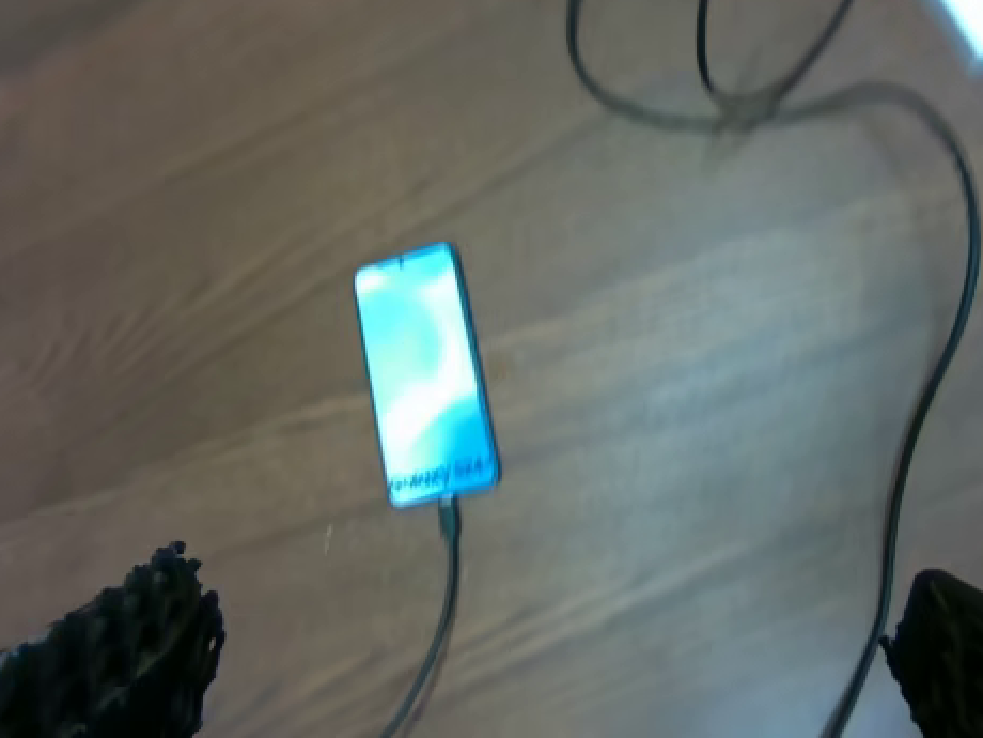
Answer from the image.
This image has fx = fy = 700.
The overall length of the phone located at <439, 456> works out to 15.7 centimetres.
